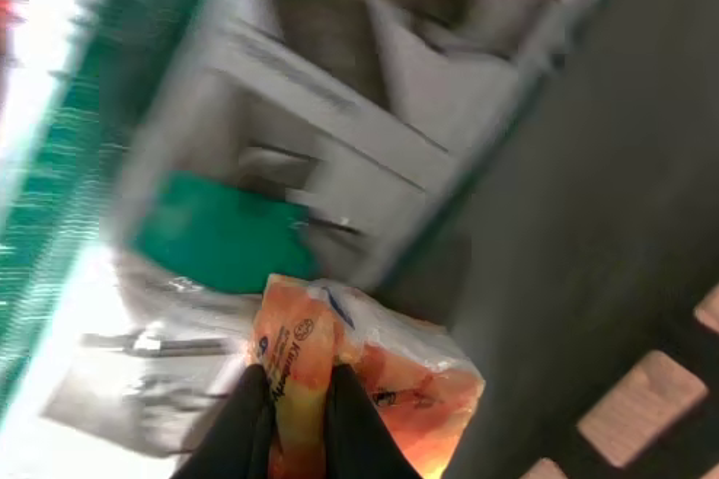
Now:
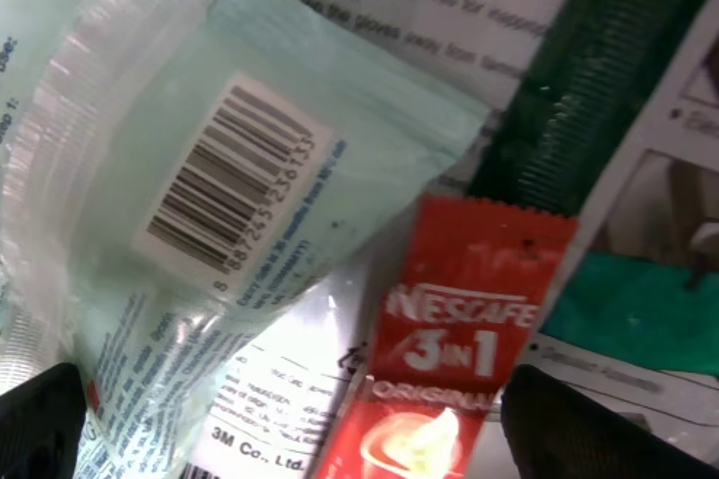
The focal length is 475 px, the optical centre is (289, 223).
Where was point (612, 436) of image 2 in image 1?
on the gripper
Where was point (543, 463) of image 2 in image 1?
on the gripper
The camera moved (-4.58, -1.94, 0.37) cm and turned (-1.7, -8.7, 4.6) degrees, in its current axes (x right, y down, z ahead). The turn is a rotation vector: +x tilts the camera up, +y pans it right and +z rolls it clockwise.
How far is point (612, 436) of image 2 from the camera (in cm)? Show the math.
Same point in image 1: it moves with the camera, so can't triangulate
Depth ~ 6.5 cm
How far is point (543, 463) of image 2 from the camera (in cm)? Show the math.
Same point in image 1: it moves with the camera, so can't triangulate
Depth ~ 8.2 cm
